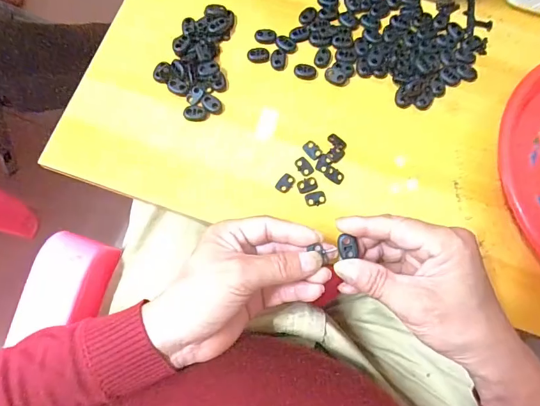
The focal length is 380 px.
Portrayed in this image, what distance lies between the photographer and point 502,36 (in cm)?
40.0

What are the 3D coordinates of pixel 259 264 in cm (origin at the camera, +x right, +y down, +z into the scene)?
(-0.8, 4.4, 26.7)

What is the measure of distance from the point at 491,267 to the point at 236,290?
23.1 centimetres

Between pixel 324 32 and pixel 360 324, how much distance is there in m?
0.31

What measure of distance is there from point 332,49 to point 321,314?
0.26 m

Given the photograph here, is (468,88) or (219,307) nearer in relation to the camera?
(219,307)

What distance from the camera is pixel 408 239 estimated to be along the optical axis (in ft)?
0.88

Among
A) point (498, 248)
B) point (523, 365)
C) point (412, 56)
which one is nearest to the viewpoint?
point (523, 365)

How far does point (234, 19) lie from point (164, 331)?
305 mm

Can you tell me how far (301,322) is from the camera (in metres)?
0.35

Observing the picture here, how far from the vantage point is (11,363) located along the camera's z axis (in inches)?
9.90

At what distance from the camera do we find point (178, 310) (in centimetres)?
25.9

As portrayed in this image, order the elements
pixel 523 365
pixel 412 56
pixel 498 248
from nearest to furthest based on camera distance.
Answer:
pixel 523 365, pixel 498 248, pixel 412 56

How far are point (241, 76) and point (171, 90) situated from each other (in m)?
0.07

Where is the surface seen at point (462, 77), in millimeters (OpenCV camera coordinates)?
(189, -123, 382)

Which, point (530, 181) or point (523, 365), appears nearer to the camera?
point (523, 365)

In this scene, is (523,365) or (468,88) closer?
(523,365)

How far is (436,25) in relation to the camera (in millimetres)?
395

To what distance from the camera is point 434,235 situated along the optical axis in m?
0.26

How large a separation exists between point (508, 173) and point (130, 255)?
34.2 cm

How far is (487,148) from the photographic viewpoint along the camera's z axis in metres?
0.37

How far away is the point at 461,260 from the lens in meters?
0.25

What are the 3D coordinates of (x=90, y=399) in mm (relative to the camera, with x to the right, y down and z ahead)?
(-122, 133, 249)
